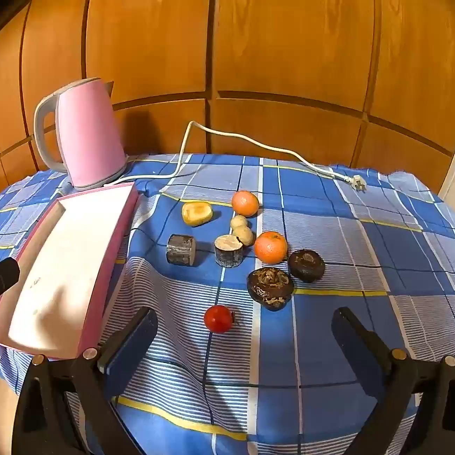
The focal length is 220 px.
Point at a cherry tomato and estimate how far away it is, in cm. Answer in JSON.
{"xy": [218, 318], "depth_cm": 17.7}
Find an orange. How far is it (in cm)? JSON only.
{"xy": [271, 247], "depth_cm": 24.0}
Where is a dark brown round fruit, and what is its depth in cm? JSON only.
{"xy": [306, 264], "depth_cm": 23.1}
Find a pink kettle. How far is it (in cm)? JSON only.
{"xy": [94, 158], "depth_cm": 33.3}
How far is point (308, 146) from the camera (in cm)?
48.4
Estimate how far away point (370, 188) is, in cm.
43.3
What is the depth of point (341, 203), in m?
0.369
